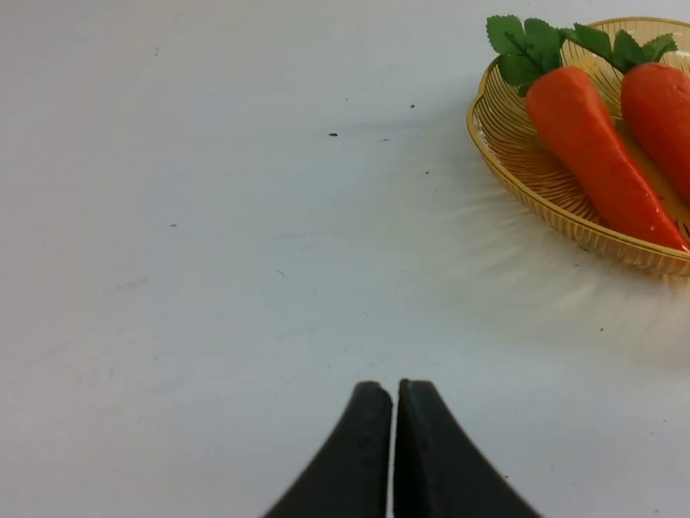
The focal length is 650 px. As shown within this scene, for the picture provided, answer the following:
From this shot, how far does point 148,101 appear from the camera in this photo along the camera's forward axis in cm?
46.5

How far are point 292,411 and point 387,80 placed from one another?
296 mm

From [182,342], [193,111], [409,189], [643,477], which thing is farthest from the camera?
[193,111]

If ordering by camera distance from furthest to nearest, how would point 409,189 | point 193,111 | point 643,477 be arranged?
point 193,111
point 409,189
point 643,477

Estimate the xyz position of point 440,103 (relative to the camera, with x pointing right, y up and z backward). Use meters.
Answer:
(0.066, 0.108, -0.449)

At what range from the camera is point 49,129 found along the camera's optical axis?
1.453ft

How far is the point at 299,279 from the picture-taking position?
320 mm

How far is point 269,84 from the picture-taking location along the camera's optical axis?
48.0 cm

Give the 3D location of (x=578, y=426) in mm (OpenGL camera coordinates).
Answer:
(91, -65, -248)

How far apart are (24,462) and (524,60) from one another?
0.327 meters

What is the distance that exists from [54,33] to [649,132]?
1.572 feet

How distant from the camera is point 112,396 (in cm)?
27.2

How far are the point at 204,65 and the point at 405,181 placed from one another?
0.218 metres

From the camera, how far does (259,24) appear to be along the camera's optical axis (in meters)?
0.565

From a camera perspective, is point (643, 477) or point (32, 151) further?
point (32, 151)

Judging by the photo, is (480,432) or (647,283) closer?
(480,432)

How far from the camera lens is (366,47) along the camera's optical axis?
52.4 centimetres

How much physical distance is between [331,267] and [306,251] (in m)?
0.019

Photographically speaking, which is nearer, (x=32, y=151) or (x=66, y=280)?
(x=66, y=280)

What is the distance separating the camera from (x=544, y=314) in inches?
11.56

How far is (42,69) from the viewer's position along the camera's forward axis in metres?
0.512

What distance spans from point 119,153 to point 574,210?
10.86 inches

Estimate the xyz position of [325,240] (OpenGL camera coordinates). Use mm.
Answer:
(-10, 10, -342)
